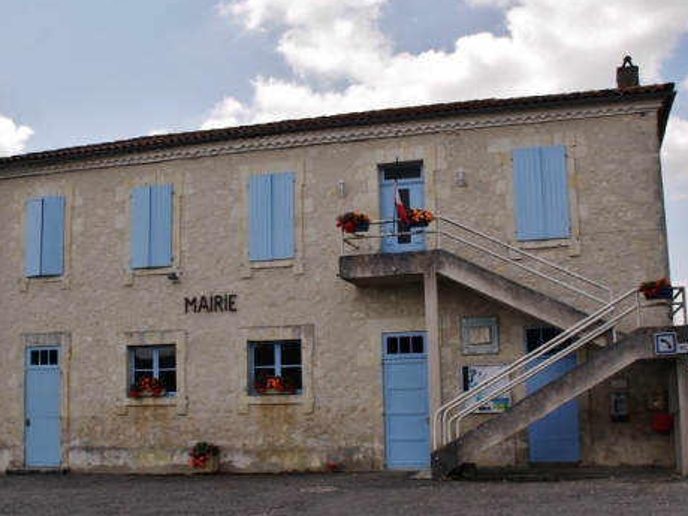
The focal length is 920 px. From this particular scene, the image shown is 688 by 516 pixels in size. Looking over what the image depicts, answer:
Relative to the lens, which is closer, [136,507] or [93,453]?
[136,507]

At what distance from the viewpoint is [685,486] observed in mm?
10311

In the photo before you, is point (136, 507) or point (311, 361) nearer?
point (136, 507)

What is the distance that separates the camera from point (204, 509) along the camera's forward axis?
988cm

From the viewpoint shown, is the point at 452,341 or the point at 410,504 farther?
the point at 452,341

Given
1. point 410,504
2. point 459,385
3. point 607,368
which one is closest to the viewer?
point 410,504

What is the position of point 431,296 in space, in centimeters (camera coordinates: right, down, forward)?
(122, 54, 1282)

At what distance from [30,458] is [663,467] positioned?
33.6 ft

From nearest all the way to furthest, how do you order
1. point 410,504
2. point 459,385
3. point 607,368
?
point 410,504, point 607,368, point 459,385

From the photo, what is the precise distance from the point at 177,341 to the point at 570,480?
22.2ft

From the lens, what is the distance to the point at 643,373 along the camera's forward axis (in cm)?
1299

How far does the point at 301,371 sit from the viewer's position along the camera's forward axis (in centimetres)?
1436

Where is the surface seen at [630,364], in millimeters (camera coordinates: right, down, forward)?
(3751, 1392, 12130)

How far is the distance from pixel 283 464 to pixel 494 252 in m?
4.59

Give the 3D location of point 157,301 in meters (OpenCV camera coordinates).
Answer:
(-3.10, 0.72, 15.20)

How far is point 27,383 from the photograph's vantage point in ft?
52.0

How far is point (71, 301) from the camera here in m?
15.7

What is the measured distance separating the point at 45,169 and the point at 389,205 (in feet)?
20.7

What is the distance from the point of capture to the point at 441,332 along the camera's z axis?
13.7 meters

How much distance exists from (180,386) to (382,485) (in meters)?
4.66

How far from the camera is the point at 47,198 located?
52.8 feet

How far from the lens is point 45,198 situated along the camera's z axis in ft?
52.8

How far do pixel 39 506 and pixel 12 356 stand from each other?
229 inches
